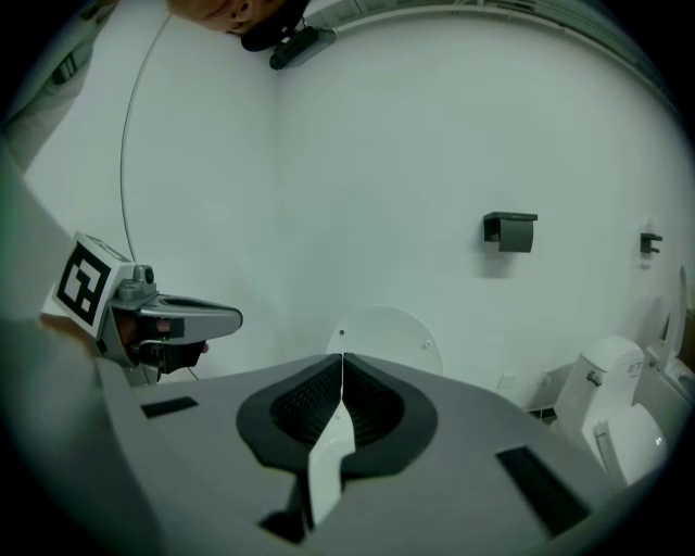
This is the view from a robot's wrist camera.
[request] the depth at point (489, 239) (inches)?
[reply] around 19.2 in
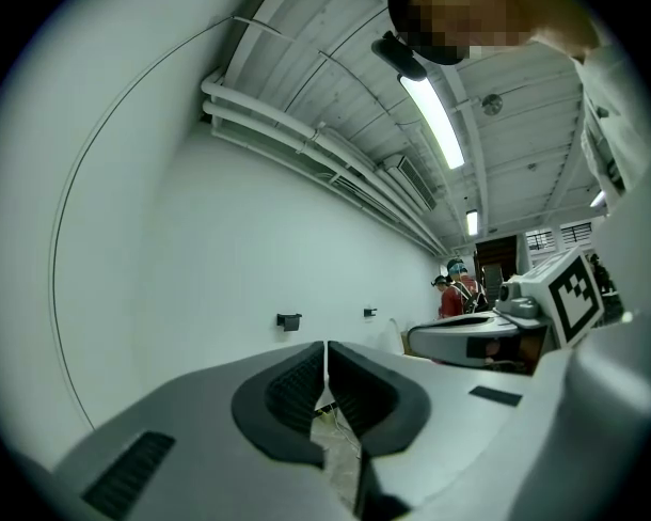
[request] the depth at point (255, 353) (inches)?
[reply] around 41.0 in
